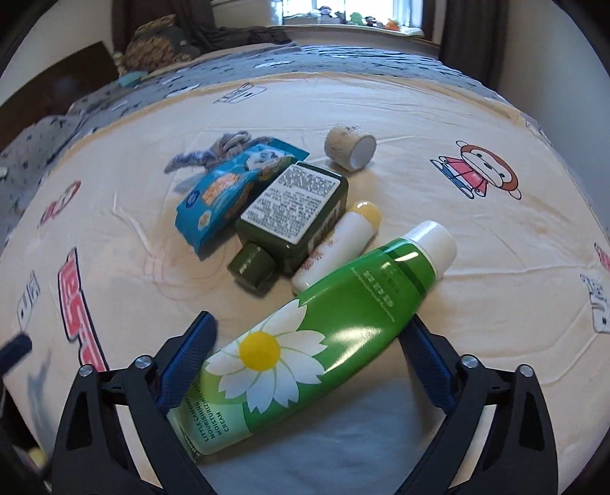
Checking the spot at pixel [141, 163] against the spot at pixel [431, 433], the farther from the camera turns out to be the spot at pixel [141, 163].
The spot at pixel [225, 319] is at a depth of 11.2 cm.
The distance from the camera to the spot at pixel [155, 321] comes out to 11.1 cm.
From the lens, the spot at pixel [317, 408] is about 8.4 cm away.
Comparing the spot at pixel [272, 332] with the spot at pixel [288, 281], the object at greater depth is the spot at pixel [288, 281].
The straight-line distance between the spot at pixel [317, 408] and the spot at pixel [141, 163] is 29.7 cm.
